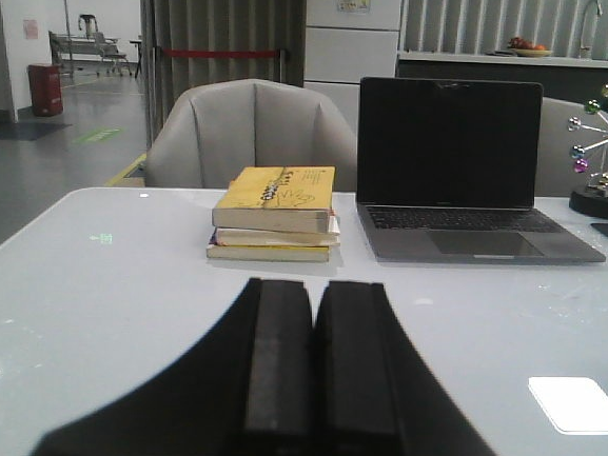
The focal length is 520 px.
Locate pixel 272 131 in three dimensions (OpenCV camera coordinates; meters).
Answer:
(-0.074, -0.227, 1.199)

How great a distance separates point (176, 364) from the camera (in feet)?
0.274

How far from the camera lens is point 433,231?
0.739 metres

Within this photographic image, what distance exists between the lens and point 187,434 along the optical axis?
0.065 m

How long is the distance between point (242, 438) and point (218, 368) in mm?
15

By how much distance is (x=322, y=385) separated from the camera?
8.1 centimetres

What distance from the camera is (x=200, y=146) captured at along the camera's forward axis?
3.748 ft

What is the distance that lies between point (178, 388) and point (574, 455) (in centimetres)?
38.2

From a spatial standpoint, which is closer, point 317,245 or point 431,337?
point 431,337

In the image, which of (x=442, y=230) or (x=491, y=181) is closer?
(x=442, y=230)

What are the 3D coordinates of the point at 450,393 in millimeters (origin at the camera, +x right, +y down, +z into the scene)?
(119, 134, 427)

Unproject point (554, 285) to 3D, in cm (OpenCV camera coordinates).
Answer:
(29.6, 6.8, 61.2)

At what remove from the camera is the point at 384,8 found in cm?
303.9

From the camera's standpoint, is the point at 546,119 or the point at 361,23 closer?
the point at 546,119

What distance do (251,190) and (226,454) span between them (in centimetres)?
66.2

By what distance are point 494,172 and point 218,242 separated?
480mm

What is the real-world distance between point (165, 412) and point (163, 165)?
1038 millimetres

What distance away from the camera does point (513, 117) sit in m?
0.830

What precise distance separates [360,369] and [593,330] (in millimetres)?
527

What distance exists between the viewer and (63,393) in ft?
1.359

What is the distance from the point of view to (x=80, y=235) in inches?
28.14

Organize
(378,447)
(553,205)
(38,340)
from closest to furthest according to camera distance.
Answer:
(378,447), (38,340), (553,205)

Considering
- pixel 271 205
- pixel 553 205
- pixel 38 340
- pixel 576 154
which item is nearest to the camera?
pixel 38 340
